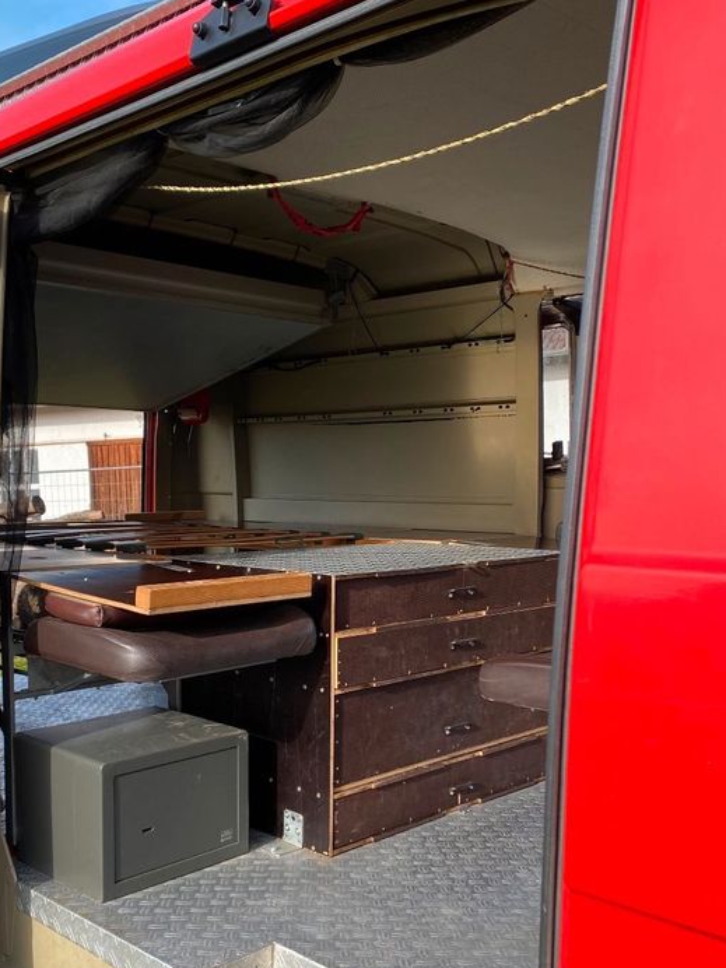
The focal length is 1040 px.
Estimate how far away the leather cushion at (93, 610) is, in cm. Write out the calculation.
Edge pixels: (44, 600), (130, 619)
Physical size ≈ 22.6 cm
Size in pixels = √((130 − 44)² + (619 − 600)²) = 88 px
Distance from the camera = focal length × physical size / size in pixels = 1040 × 22.6 / 88 = 267.1 cm
